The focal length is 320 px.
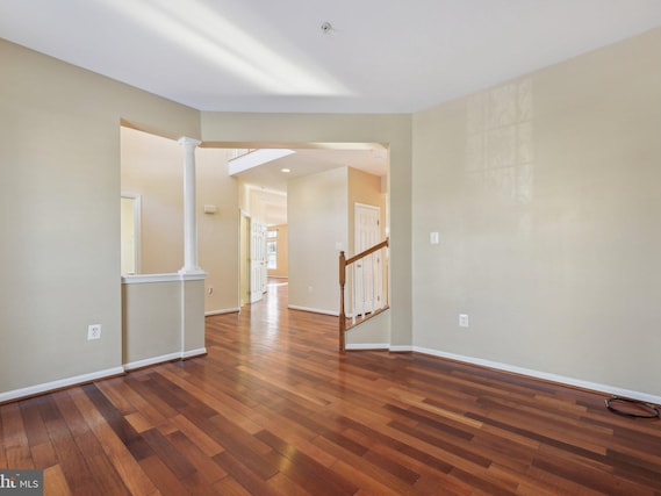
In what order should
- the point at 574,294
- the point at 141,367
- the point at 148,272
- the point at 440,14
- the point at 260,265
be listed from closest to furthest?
the point at 440,14, the point at 574,294, the point at 141,367, the point at 148,272, the point at 260,265

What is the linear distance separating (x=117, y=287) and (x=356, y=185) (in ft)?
12.9

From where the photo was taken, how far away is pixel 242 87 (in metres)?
3.03

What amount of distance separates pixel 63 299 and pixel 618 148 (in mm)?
4437

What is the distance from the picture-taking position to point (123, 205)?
6185mm

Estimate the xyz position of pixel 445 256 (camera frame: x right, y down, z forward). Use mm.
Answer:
(1189, 84, 3317)

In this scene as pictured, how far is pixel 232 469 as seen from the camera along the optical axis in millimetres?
1617

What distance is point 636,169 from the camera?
2.29 m

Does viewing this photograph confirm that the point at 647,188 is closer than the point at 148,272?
Yes

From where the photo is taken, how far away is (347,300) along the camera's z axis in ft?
18.8

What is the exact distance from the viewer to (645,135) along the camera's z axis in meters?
2.26

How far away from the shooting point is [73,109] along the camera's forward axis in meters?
2.69

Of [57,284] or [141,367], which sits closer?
[57,284]

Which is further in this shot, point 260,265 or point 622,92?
point 260,265

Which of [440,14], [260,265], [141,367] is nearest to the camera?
[440,14]

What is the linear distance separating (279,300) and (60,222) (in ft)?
17.0

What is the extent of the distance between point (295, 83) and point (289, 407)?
2.73m

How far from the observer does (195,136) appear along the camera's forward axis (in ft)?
11.5

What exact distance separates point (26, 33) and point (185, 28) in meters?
1.15

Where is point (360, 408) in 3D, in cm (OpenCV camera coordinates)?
(21, 111, 223)

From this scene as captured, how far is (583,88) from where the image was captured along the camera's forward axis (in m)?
2.52

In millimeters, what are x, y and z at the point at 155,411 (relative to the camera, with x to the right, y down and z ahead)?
(-1196, 1119, 2219)

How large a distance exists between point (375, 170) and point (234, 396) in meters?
4.52
